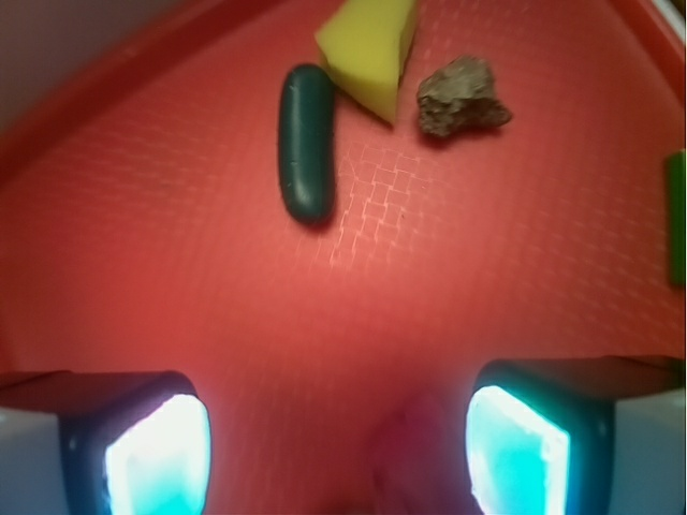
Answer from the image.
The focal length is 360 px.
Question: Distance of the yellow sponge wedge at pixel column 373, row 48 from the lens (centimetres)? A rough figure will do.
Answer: about 14 cm

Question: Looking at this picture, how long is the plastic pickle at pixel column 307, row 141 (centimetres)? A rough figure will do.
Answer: about 7 cm

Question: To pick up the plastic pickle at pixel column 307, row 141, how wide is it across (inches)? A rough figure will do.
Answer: about 1 in

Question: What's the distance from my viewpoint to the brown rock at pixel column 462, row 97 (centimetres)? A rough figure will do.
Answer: about 14 cm

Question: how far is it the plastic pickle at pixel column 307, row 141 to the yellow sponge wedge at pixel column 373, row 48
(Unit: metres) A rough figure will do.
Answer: about 0.05 m

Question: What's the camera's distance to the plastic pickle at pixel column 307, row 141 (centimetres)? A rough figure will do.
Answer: about 15 cm

